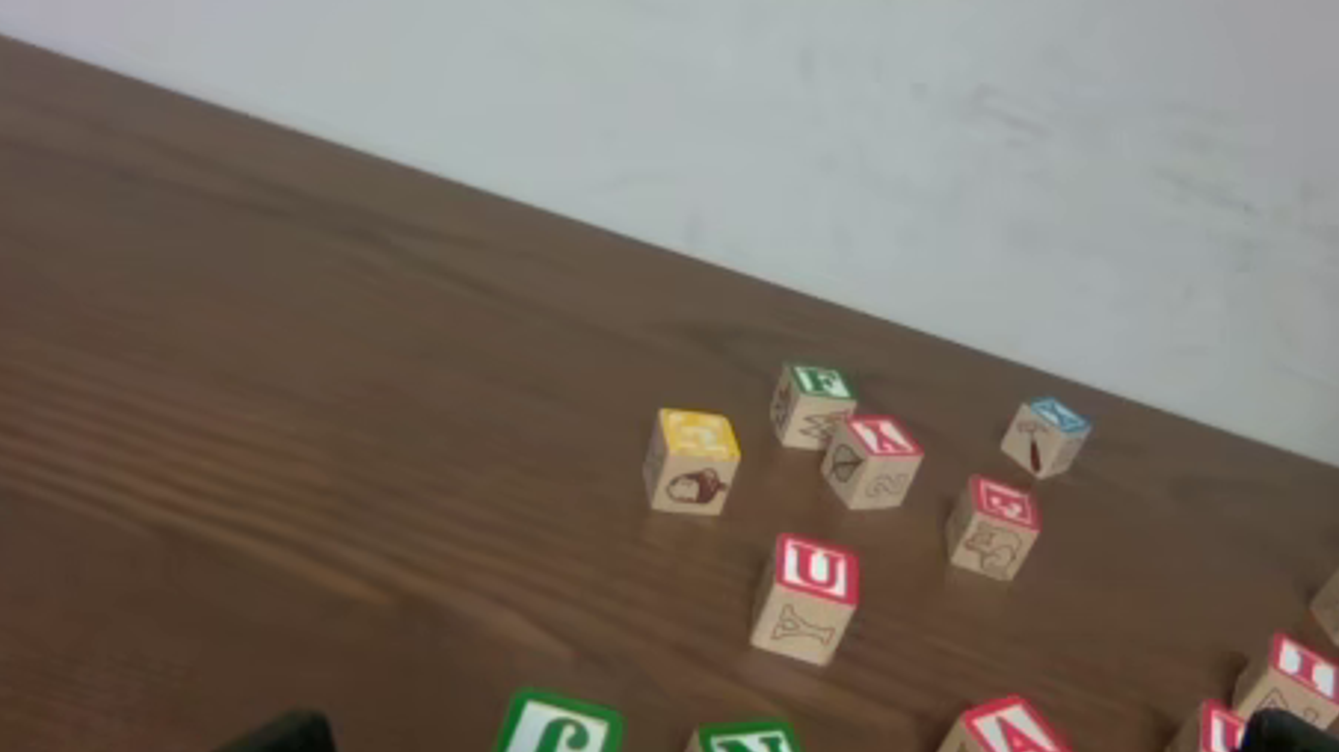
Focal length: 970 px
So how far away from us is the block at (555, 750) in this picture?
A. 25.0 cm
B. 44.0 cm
A
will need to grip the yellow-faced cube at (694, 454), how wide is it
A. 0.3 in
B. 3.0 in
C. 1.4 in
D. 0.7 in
C
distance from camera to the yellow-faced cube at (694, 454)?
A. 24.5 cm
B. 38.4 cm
B
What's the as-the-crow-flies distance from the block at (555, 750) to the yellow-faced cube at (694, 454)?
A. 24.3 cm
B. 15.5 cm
B
